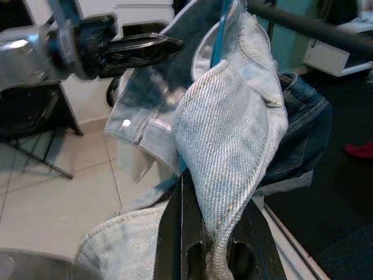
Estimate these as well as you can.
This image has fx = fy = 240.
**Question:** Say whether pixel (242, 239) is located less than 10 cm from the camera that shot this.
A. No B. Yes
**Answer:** B

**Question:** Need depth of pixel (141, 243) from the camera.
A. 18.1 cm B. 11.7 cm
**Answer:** B

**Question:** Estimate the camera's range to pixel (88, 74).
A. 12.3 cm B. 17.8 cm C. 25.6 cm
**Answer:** C

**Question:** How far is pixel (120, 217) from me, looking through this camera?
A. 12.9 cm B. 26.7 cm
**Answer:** A

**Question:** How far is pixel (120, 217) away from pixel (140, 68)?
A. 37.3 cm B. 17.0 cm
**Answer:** B

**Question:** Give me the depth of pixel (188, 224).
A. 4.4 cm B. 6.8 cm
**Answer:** B

